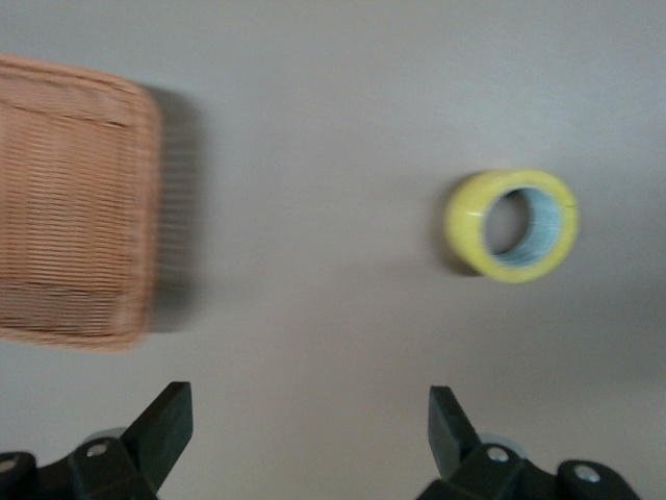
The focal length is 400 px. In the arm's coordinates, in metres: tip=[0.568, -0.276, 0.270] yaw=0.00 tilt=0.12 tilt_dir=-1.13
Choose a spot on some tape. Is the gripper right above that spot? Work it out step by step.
Tape: at (548, 239)
Going straight down, the gripper lands at: (313, 264)
Gap right in the picture ~ 0.229 m
Gap up in the picture ~ 0.028 m
Picture right, in the arm's axes = (cos(yaw), sin(yaw)) = (cos(0.00), sin(0.00)) = (1.000, 0.000)
Picture up, in the arm's axes = (-sin(yaw), cos(yaw)) = (0.000, 1.000)
Move = gap right * picture right + gap up * picture up = 0.229 * (1.000, 0.000) + 0.028 * (0.000, 1.000) = (0.229, 0.028) m
Goal = tip + move = (0.568, -0.276) + (0.229, 0.028) = (0.797, -0.248) m
Distance to move = sqrt(0.229**2 + 0.028**2) = 0.231 m
Lined up (within 0.02 m)? 0.231 >= 0.02, so no
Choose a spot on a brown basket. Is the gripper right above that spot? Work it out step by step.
Brown basket: at (79, 129)
Going straight down, the gripper lands at: (313, 264)
Gap right in the picture ~ -0.218 m
Gap up in the picture ~ 0.139 m
Picture right, in the arm's axes = (cos(yaw), sin(yaw)) = (cos(0.00), sin(0.00)) = (1.000, 0.000)
Picture up, in the arm's axes = (-sin(yaw), cos(yaw)) = (0.000, 1.000)
Move = gap right * picture right + gap up * picture up = -0.218 * (1.000, 0.000) + 0.139 * (0.000, 1.000) = (-0.218, 0.139) m
Goal = tip + move = (0.568, -0.276) + (-0.218, 0.139) = (0.350, -0.137) m
Distance to move = sqrt((-0.218)**2 + 0.139**2) = 0.259 m
Lined up (within 0.02 m)? 0.259 >= 0.02, so no
